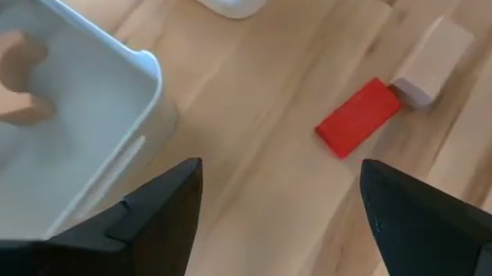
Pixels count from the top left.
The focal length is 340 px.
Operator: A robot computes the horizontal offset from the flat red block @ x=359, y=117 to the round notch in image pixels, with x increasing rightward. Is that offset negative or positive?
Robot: negative
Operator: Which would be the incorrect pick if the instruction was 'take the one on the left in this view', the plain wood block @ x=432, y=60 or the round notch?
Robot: the plain wood block
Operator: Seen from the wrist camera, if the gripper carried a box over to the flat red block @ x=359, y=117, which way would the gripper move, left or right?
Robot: right
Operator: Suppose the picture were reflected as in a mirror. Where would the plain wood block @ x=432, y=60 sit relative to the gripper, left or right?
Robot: left
